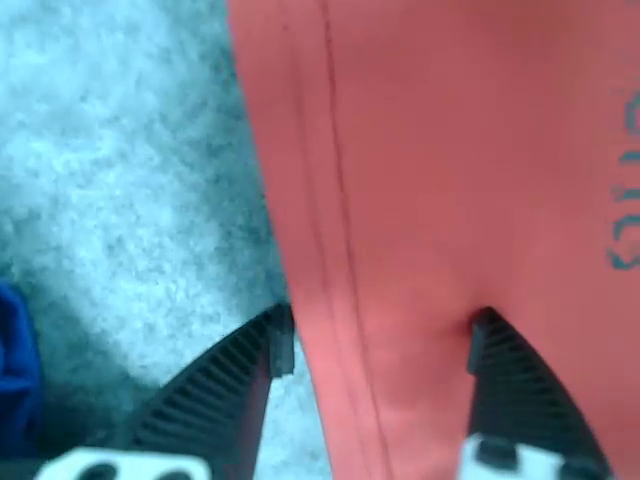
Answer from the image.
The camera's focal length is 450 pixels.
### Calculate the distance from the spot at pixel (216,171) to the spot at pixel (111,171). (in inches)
The vector from the spot at pixel (216,171) to the spot at pixel (111,171) has a length of 1 inch.

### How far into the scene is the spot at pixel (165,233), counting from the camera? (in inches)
Seen from the camera, the spot at pixel (165,233) lies at a depth of 4 inches.

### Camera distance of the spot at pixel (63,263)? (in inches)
The depth at the spot at pixel (63,263) is 4 inches.

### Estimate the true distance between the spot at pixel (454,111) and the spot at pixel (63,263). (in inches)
The spot at pixel (454,111) and the spot at pixel (63,263) are 4 inches apart.

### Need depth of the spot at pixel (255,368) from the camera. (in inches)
Seen from the camera, the spot at pixel (255,368) lies at a depth of 4 inches.

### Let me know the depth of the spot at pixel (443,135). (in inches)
From the viewpoint of this photo, the spot at pixel (443,135) is 4 inches away.

